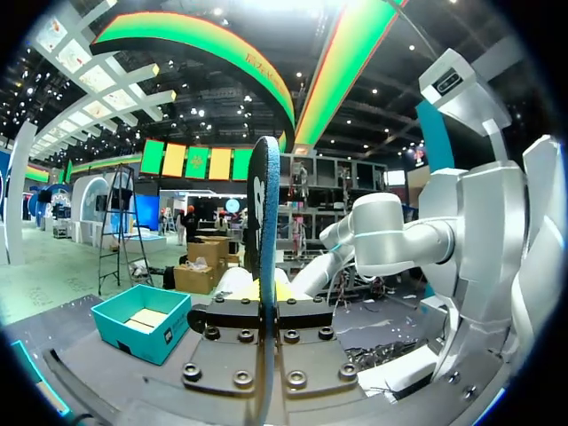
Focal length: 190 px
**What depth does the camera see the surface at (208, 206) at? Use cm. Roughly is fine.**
623 cm.

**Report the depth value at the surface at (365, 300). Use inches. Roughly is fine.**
94 in.

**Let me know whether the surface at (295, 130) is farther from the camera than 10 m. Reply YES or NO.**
NO.

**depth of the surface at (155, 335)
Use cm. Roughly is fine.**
39 cm.

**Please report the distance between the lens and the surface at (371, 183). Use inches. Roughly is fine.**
97 in.

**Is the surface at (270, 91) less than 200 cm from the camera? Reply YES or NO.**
NO.

